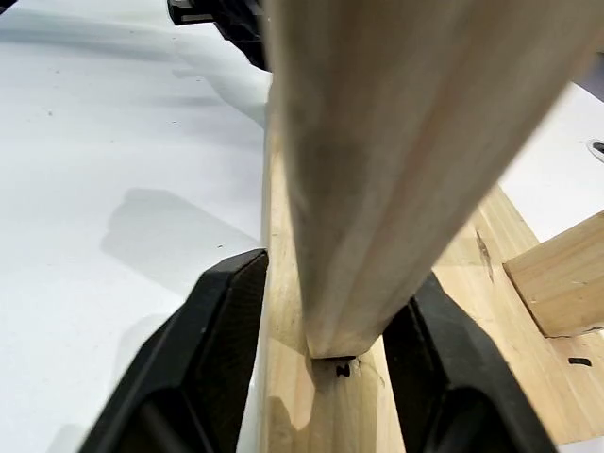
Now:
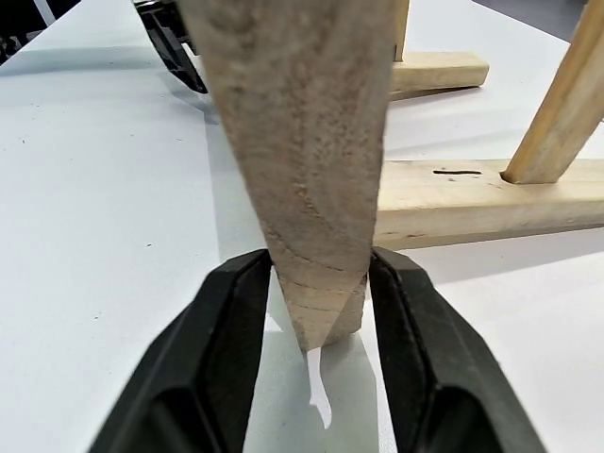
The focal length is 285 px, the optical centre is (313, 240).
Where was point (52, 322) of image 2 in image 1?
[130, 321]
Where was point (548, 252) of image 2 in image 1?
hidden
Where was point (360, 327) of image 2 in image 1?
hidden
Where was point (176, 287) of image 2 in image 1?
hidden
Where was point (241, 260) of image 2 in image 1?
on the gripper
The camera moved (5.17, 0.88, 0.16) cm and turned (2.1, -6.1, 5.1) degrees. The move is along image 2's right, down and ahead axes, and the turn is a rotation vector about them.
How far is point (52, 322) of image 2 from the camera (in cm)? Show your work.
In image 1: (130, 321)
Lens distortion: small
Without the rotation = (130, 321) rotated by (-2.1, 6.1, -5.1) degrees = (176, 341)
Parallax in x = 176 - 52 = 124 px
Pixels from centre = 176 - 313 = -137 px
Depth = (focal length * move right - pixels from centre * move ahead) / parallax = (285 * 5.17 - (-137) * 0.16) / 124 = (1473.45 - (-21.92)) / 124 = 1495.37 / 124 = 12.1 cm
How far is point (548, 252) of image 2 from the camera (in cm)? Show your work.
In image 1: hidden, so can't triangulate
Estimated depth ≈ 14.7 cm
